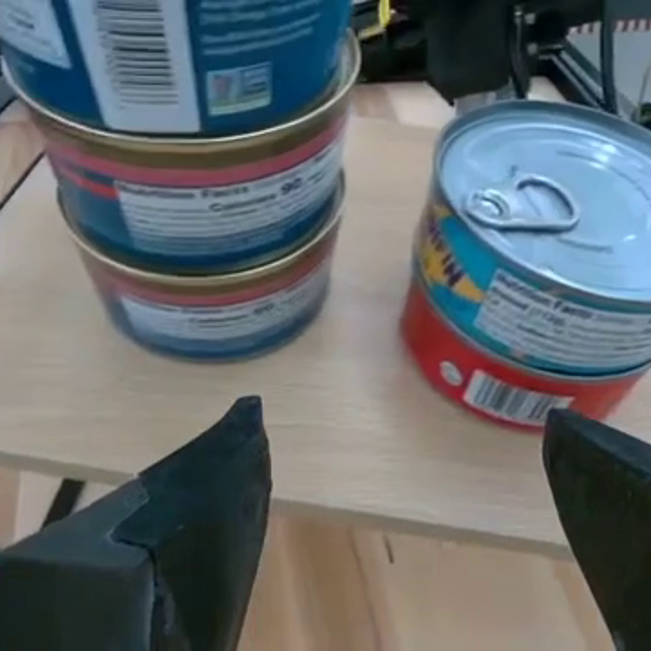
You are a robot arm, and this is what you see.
Prompt: Tell me which way, left or right, the TCP should go for the red-labelled tin @ (492, 384).
Response: right

Prompt: At what distance from the camera does the red-labelled tin @ (492, 384) appear? (Unit: centimetres) Leave out the unit.
Response: 16.0

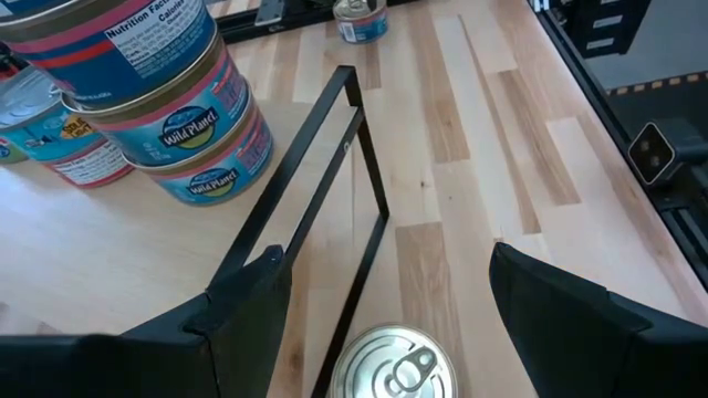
Prompt: Tell me which way, left or right, the TCP should go for the pull-tab can.
Response: right

Prompt: At what distance from the camera does the pull-tab can appear? (Unit: centimetres) Leave out the unit.
Response: 25.2

